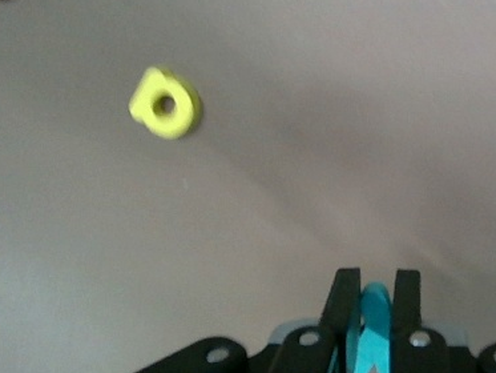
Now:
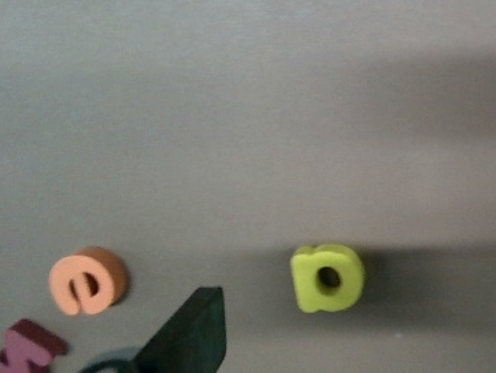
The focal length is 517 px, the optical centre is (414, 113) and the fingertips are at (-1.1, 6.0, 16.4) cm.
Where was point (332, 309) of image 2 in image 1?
[153, 129]
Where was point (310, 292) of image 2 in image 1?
[145, 104]
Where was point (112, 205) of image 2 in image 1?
out of view
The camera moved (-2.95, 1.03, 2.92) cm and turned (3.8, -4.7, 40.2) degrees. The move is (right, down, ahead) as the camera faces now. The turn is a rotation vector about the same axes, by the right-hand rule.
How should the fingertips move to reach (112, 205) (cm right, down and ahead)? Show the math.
Match in image 1: out of view, so can't triangulate
Estimated depth ≈ 19.6 cm
Right of the camera ≈ -11.6 cm
Down from the camera ≈ 3.5 cm
From the fingertips = (right, down, depth) − fingertips = (-11.6, 3.5, 19.6) − (-1.1, 6.0, 16.4) = (-10.5, -2.5, 3.2) cm
Between the fingers? no
